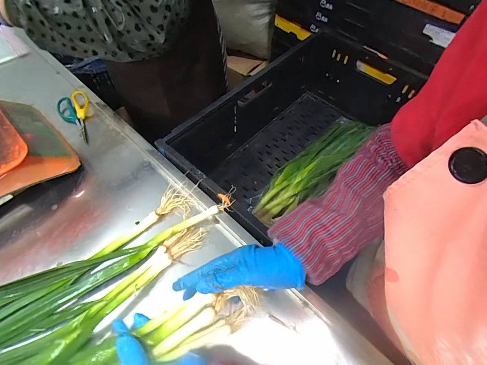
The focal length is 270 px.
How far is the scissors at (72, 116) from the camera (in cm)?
62.7
